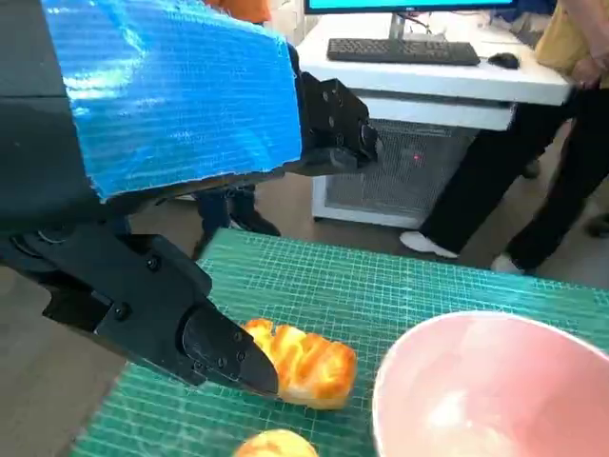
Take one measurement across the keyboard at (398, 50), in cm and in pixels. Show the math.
True span ≈ 41.9 cm
Opposite edges: (327, 48), (476, 54)
Apparent span = √((476 - 327)² + (54 - 48)²) = 149 px
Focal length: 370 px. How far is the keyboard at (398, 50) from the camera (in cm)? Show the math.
Distance = focal length × true span / apparent span = 370 × 41.9 / 149 = 104.0 cm
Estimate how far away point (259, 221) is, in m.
1.577
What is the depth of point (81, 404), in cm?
108.4
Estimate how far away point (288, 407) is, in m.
0.332
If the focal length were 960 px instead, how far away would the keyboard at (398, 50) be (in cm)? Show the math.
Distance = focal length × true span / apparent span = 960 × 41.9 / 149 = 270.0 cm
